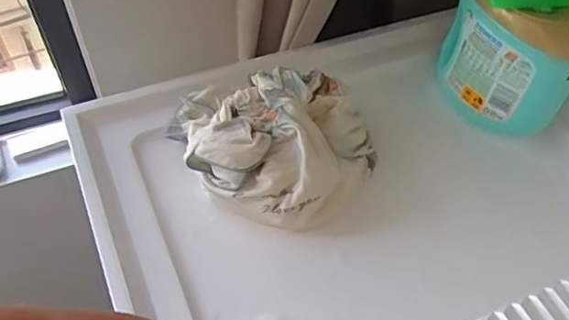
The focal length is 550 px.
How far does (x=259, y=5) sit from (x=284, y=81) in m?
0.150

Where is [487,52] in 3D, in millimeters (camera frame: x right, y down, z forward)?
(226, -119, 596)

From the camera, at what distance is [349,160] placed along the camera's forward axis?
0.587 m

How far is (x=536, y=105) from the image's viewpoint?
2.063 ft

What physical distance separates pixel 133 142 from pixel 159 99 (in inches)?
2.28

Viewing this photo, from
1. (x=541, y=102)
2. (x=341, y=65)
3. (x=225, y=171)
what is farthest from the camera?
(x=341, y=65)

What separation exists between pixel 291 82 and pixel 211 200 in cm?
14.8

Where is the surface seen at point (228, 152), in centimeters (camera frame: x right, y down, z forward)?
(-5.2, -0.7, 52.1)

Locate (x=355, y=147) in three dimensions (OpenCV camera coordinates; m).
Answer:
(0.078, -0.014, 0.593)

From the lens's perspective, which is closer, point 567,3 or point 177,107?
point 567,3

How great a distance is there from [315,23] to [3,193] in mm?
514

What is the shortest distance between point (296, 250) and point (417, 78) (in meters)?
0.289

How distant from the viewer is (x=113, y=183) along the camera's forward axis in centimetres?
64.8

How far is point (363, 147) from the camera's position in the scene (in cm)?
60.1

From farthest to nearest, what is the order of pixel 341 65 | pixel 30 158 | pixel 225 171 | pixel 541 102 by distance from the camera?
pixel 30 158 > pixel 341 65 > pixel 541 102 > pixel 225 171

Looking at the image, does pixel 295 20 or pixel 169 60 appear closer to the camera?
pixel 295 20

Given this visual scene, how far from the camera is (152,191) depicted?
0.628 meters

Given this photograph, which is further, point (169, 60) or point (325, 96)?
point (169, 60)

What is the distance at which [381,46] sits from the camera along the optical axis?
0.738 meters

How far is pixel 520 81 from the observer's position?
58.1 cm

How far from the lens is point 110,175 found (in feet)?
2.122

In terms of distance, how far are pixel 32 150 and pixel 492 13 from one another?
678 mm

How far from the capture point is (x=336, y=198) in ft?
1.846
